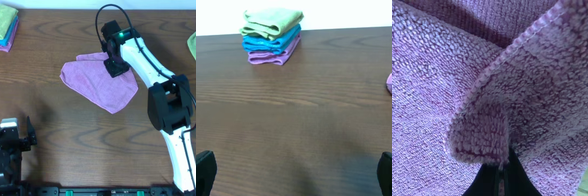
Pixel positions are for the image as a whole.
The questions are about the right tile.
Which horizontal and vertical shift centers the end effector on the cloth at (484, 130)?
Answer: 1 cm left, 2 cm up
